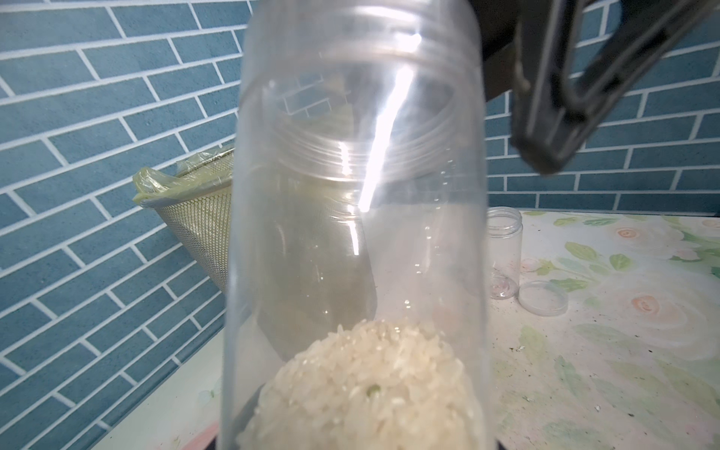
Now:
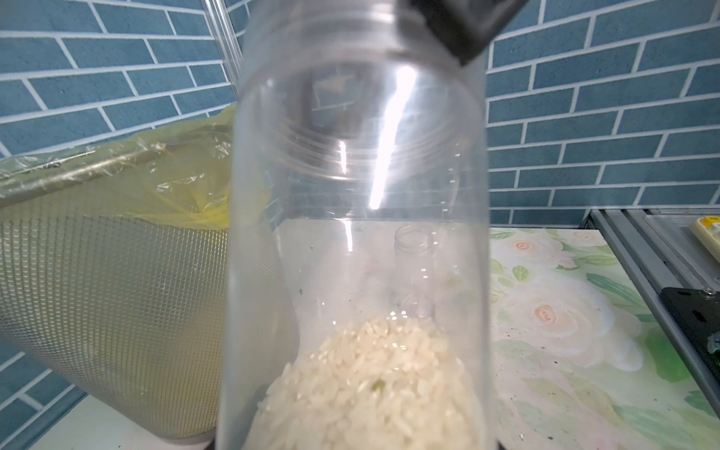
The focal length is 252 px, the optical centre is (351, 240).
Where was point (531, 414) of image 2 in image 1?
[612, 392]
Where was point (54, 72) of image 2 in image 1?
[214, 92]
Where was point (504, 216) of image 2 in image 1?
[607, 201]
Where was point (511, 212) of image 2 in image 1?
[617, 197]
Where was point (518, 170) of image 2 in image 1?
[630, 148]
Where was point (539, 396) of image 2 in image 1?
[624, 377]
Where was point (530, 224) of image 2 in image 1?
[643, 210]
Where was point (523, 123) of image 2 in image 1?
[643, 93]
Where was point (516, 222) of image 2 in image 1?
[623, 207]
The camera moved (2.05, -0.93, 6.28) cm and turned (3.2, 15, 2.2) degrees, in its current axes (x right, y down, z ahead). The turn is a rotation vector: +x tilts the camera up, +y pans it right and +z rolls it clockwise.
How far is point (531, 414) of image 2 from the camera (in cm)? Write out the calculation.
Same point in image 1: (612, 392)
Lens distortion: small, but non-square pixels can throw off triangulation
Depth by eye ≈ 25.1 cm
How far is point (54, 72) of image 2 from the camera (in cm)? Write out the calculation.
Same point in image 1: (214, 92)
Lens distortion: small, but non-square pixels can throw off triangulation
Depth by eye ≈ 35.5 cm
